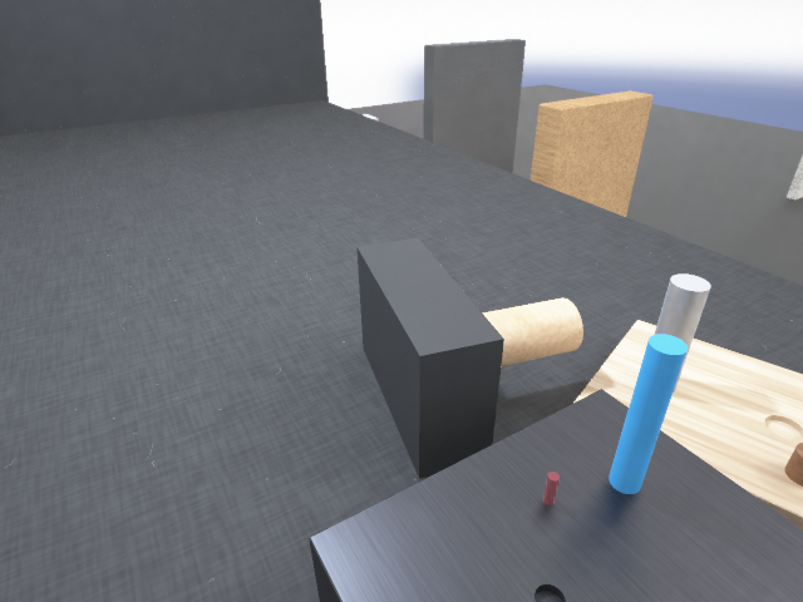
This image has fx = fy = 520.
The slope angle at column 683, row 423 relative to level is 0°.
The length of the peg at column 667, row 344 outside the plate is 6.5cm.
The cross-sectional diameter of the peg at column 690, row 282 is 1.9cm.
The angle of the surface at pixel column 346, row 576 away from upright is 90°.
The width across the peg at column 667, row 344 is 1.2cm.
